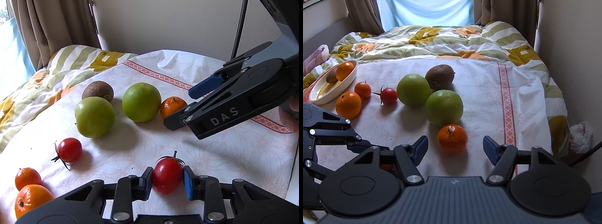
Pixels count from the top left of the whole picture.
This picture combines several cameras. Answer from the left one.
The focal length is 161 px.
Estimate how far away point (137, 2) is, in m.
0.705
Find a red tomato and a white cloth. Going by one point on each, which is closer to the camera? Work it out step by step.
Red tomato: pixel (168, 175), depth ≈ 13.1 cm
White cloth: pixel (224, 157), depth ≈ 17.7 cm
Compare the depths: 13.1 < 17.7
Closer to the camera: red tomato
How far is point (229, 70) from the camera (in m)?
0.173
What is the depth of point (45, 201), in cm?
11.3
